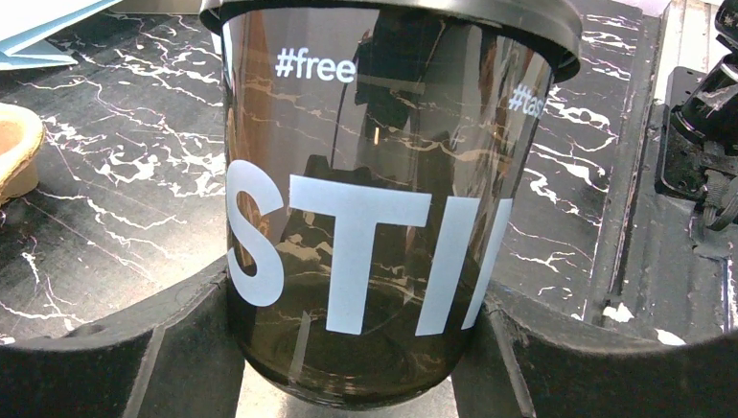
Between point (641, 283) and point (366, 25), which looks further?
point (641, 283)

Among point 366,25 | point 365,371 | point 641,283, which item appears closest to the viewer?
point 366,25

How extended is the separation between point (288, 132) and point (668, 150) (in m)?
0.398

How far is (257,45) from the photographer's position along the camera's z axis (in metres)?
0.074

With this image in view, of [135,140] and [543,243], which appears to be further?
[135,140]

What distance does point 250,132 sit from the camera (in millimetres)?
81

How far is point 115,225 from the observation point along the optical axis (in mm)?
272

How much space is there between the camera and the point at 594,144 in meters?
0.368

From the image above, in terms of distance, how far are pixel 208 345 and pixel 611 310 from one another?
264 millimetres

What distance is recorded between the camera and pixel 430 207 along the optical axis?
78 mm

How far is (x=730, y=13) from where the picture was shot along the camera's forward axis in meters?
0.311

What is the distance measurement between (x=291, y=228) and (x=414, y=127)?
1.20 inches

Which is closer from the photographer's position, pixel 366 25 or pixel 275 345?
pixel 366 25

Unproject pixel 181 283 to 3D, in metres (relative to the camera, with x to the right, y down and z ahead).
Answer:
(-0.047, 0.019, 0.102)

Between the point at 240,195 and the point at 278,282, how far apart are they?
20mm

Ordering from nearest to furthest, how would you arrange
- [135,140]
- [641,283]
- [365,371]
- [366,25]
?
[366,25]
[365,371]
[641,283]
[135,140]

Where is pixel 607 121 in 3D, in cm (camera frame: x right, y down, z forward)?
(22.1, -8.1, 38.9)

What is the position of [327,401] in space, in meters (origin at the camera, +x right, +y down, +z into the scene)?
(-0.009, 0.042, 0.091)

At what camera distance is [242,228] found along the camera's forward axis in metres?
0.089

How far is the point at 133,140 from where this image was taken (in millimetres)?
321

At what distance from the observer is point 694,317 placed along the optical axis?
0.273 m

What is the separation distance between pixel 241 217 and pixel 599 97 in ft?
1.395
